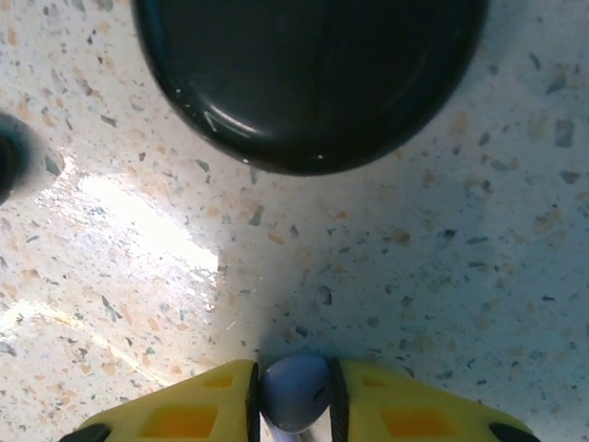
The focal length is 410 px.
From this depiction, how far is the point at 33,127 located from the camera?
84 millimetres

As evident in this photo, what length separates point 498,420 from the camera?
0.205 feet

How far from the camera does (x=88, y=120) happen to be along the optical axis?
0.267 ft

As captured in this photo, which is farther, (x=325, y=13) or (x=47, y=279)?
(x=47, y=279)

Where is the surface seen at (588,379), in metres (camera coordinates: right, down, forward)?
(0.060, 0.033, 0.083)

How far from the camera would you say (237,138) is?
6.0 centimetres

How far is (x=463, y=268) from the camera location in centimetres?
8.0

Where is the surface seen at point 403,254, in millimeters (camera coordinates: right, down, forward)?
(21, 7, 81)

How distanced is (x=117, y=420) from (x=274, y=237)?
0.138 feet

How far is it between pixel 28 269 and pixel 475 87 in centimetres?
10.3

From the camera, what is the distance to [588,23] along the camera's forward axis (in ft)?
0.211

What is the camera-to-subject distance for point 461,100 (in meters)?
0.070

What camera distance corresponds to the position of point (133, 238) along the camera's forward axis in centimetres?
8.9

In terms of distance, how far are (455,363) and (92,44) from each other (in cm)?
9.6

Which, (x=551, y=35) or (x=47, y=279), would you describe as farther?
(x=47, y=279)

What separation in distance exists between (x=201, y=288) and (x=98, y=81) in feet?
0.153
